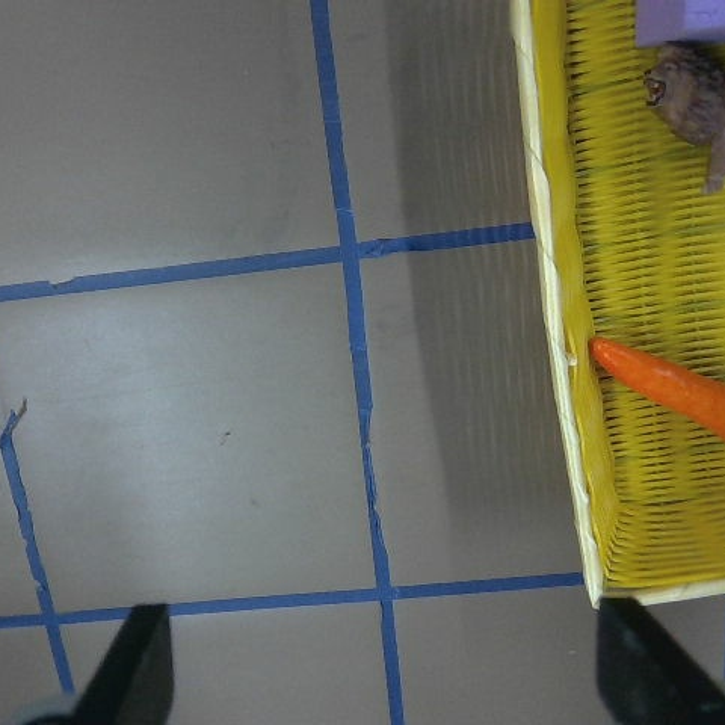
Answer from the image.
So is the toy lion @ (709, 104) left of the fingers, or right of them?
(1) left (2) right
(2) right
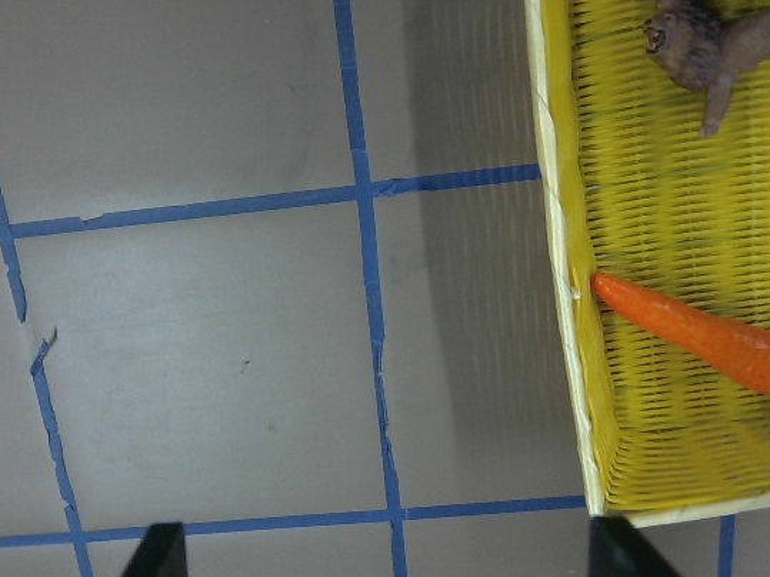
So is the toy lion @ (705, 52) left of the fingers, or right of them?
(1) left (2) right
(2) right
